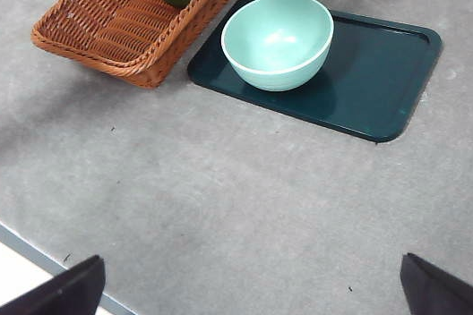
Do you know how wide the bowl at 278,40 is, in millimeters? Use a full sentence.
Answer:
Edge to edge, the bowl at 278,40 spans 119mm.
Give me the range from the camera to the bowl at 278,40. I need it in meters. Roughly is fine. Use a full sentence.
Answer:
The bowl at 278,40 is at a depth of 0.48m.
